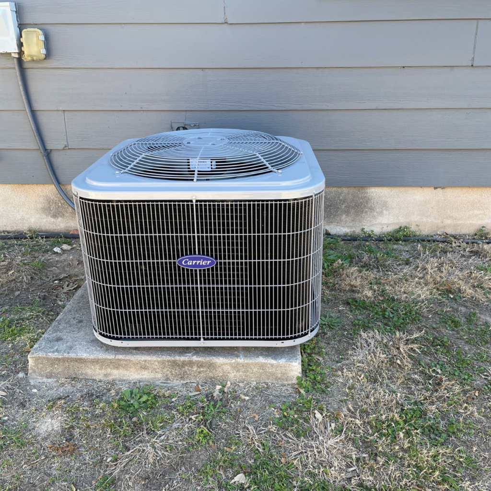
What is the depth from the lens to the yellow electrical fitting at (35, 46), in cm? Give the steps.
Edge pixels: (33, 28), (33, 60)
True size across the view: about 24.0 cm
Size in the image = 60 - 28 = 32 px
Focal length: about 420 px
Depth = focal length * true size / size in the image = 420 * 24.0 / 32 = 315.0 cm
